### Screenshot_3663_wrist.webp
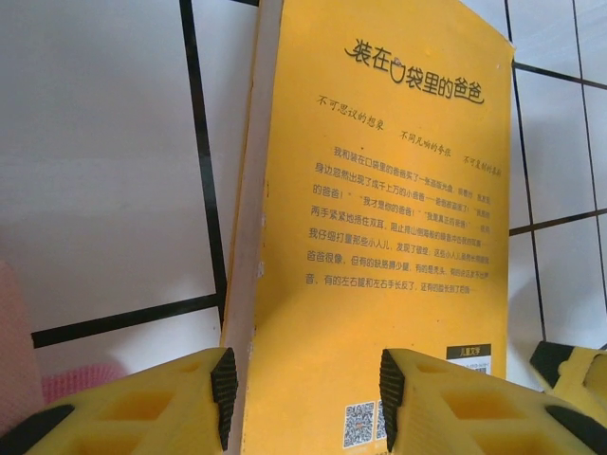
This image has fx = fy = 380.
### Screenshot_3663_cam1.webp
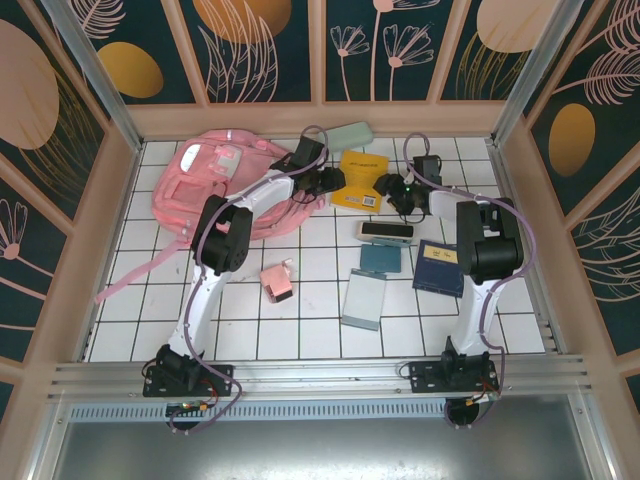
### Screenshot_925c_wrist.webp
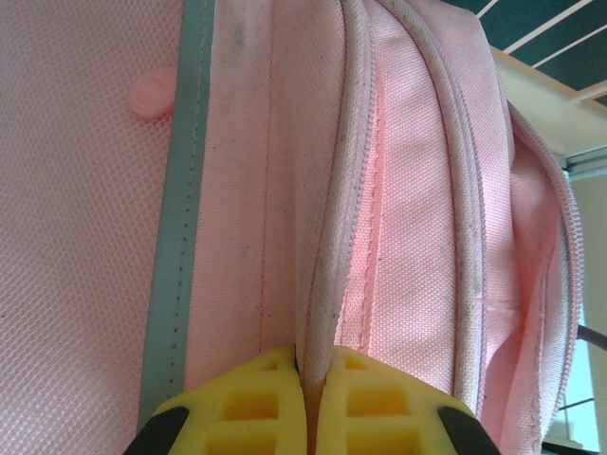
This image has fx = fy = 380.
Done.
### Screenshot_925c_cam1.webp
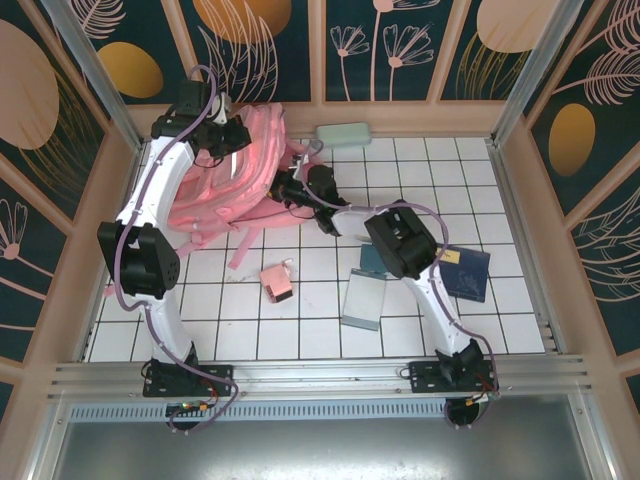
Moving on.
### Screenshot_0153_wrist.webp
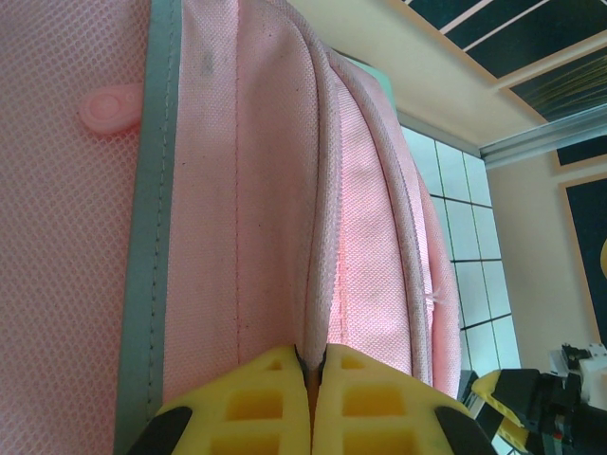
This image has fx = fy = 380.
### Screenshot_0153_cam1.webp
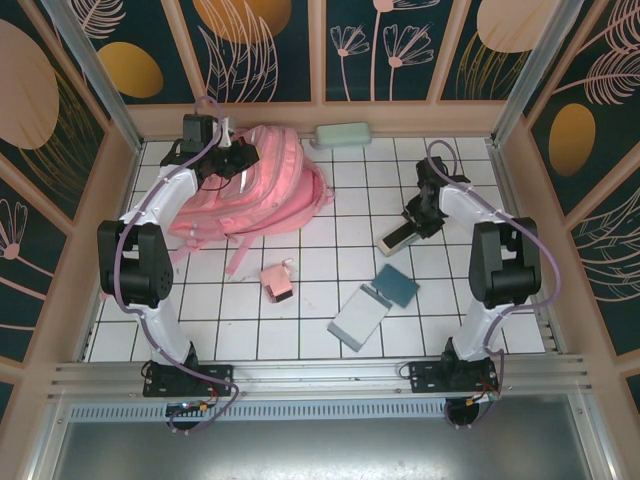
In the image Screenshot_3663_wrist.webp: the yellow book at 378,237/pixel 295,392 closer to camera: pixel 295,392
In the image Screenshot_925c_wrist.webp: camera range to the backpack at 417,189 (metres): 0.106
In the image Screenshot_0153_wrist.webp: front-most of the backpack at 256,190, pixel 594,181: backpack at 256,190
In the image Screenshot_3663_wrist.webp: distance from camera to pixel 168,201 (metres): 0.111
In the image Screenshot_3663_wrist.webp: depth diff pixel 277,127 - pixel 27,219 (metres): 0.021
